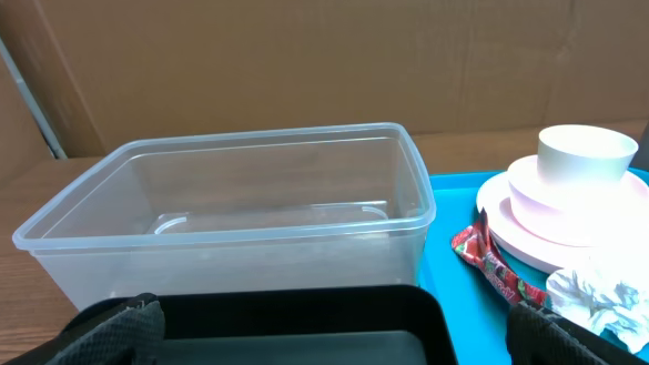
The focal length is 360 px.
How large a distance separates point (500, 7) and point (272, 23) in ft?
1.082

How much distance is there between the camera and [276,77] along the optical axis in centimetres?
57.3

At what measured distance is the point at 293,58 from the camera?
1.828 ft

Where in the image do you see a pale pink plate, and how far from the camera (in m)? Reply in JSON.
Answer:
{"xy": [521, 242], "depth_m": 0.314}

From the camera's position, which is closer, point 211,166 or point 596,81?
point 211,166

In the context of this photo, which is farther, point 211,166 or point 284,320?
point 211,166

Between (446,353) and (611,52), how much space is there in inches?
22.01

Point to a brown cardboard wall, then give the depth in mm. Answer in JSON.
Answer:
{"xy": [313, 52], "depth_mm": 550}

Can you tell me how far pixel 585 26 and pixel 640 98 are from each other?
6.51 inches

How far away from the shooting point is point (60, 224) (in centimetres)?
30.4

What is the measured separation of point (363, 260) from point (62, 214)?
0.254 metres

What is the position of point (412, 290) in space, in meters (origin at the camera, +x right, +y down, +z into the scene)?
(0.064, 0.078, 0.259)

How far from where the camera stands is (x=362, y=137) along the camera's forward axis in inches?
15.60

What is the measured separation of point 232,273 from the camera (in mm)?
271

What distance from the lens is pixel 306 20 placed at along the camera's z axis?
1.734 ft

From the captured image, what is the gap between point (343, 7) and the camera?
517mm

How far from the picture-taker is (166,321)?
0.282 meters

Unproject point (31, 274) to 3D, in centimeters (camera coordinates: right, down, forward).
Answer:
(-30.9, 9.7, 38.7)

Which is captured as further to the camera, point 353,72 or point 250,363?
point 353,72
